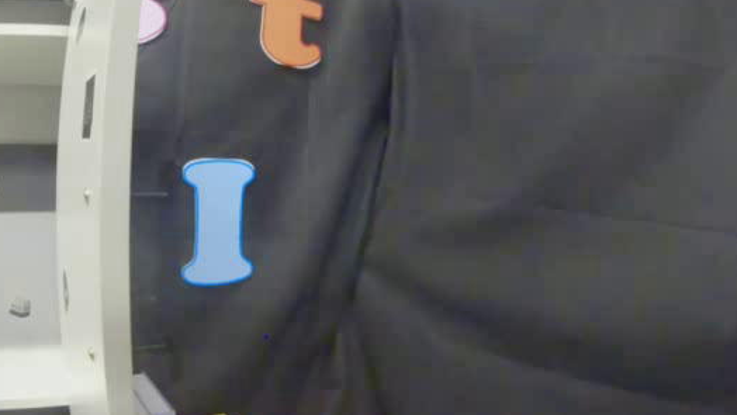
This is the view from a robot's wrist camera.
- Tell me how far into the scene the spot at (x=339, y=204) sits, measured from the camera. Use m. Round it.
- 1.13 metres
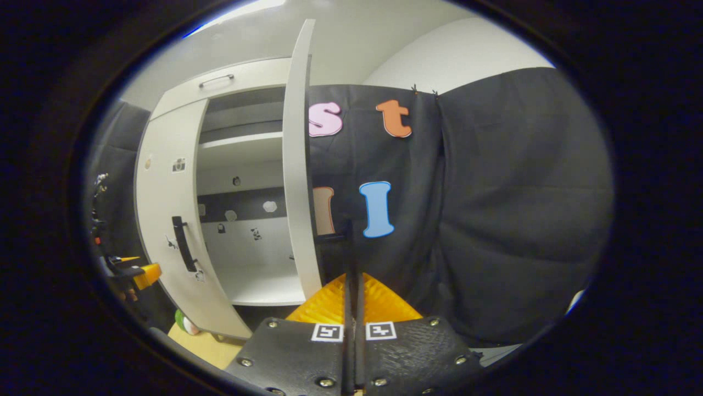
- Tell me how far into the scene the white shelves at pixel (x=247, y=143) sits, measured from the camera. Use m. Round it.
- 0.32 metres
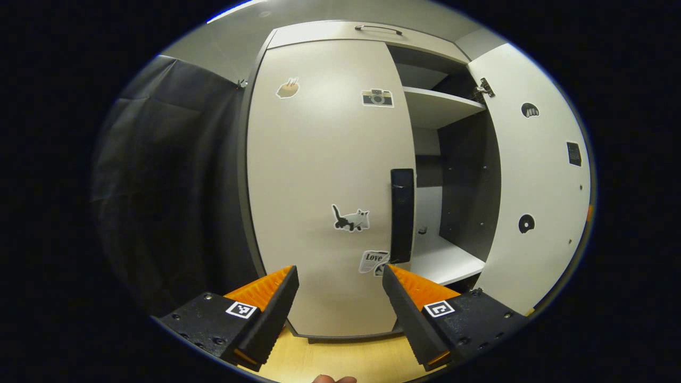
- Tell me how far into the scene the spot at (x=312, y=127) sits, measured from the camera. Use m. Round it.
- 0.23 metres
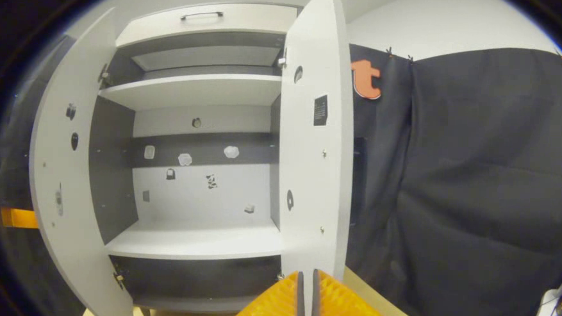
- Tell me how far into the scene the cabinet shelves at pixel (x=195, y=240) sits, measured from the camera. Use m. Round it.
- 0.49 metres
